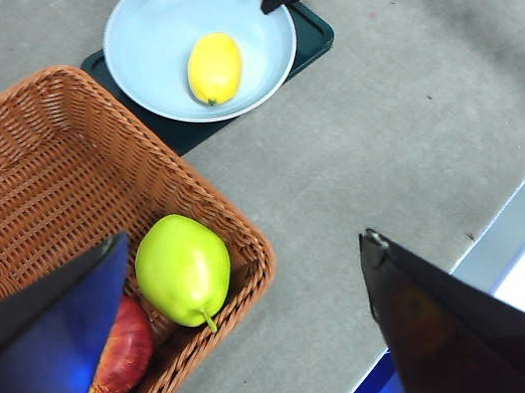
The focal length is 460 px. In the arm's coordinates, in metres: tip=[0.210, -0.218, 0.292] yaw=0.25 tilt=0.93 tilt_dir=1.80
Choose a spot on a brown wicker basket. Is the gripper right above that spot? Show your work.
Brown wicker basket: pixel (49, 170)
Spot straight below the gripper: (238, 376)
Offset right in the image ≈ -0.183 m
Offset up in the image ≈ 0.179 m
Image right, in the arm's axes = (cos(yaw), sin(yaw)) = (cos(0.25), sin(0.25)) = (0.969, 0.247)
Image up, in the arm's axes = (-sin(yaw), cos(yaw)) = (-0.247, 0.969)
Move = offset right × image right + offset up × image up = -0.183 × (0.969, 0.247) + 0.179 × (-0.247, 0.969) = (-0.222, 0.128) m
New position = tip + move = (0.210, -0.218) + (-0.222, 0.128) = (-0.012, -0.090) m
Distance to move = √((-0.222)² + 0.128²) = 0.256 m
Lined up (within 0.02 m)? 0.256 ≥ 0.02, so no
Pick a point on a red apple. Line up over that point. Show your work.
Red apple: pixel (128, 351)
Spot straight below the gripper: (238, 376)
Offset right in the image ≈ -0.078 m
Offset up in the image ≈ 0.009 m
Image right, in the arm's axes = (cos(yaw), sin(yaw)) = (cos(0.25), sin(0.25)) = (0.969, 0.247)
Image up, in the arm's axes = (-sin(yaw), cos(yaw)) = (-0.247, 0.969)
Move = offset right × image right + offset up × image up = -0.078 × (0.969, 0.247) + 0.009 × (-0.247, 0.969) = (-0.078, -0.011) m
New position = tip + move = (0.210, -0.218) + (-0.078, -0.011) = (0.132, -0.229) m
Distance to move = √((-0.078)² + (-0.011)²) = 0.079 m
Lined up to begin with (within 0.02 m)? 0.079 ≥ 0.02, so no
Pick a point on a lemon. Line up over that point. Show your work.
Lemon: pixel (214, 66)
Spot straight below the gripper: (238, 376)
Offset right in the image ≈ -0.025 m
Offset up in the image ≈ 0.281 m
Image right, in the arm's axes = (cos(yaw), sin(yaw)) = (cos(0.25), sin(0.25)) = (0.969, 0.247)
Image up, in the arm's axes = (-sin(yaw), cos(yaw)) = (-0.247, 0.969)
Move = offset right × image right + offset up × image up = -0.025 × (0.969, 0.247) + 0.281 × (-0.247, 0.969) = (-0.094, 0.266) m
New position = tip + move = (0.210, -0.218) + (-0.094, 0.266) = (0.116, 0.048) m
Distance to move = √((-0.094)² + 0.266²) = 0.282 m
Lined up to begin with (within 0.02 m)? 0.282 ≥ 0.02, so no
